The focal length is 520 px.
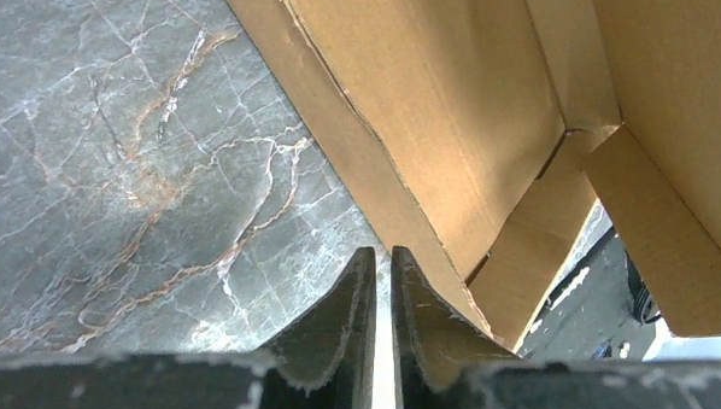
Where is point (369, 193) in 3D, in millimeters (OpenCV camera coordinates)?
(3, -4, 167)

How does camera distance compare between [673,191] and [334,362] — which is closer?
[334,362]

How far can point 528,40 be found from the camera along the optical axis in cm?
20.7

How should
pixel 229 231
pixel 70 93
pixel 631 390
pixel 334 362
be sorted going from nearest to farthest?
pixel 631 390 < pixel 334 362 < pixel 70 93 < pixel 229 231

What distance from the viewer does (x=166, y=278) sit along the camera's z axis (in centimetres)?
13.8

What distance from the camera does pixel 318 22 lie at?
14.1 cm

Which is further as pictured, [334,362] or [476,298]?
[476,298]

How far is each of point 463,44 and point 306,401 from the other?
161mm

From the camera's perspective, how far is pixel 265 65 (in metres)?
0.15

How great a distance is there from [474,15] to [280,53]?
3.06 inches

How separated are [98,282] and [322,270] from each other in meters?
0.07

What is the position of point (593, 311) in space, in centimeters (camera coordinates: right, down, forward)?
(14.3, 6.6, 31.3)

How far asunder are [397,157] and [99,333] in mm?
97

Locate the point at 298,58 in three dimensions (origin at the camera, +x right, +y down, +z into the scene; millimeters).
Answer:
(-17, -39, 140)

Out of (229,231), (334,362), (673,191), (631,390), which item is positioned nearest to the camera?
(631,390)

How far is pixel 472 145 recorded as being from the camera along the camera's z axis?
195 mm

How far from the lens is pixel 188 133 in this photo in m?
0.14

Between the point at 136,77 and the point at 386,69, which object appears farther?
the point at 386,69

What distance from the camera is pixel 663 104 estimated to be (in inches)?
6.78

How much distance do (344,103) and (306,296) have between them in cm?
6.4

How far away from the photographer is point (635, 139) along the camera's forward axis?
215mm

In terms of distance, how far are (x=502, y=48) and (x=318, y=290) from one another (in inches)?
4.46

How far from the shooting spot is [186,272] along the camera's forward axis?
5.58 inches
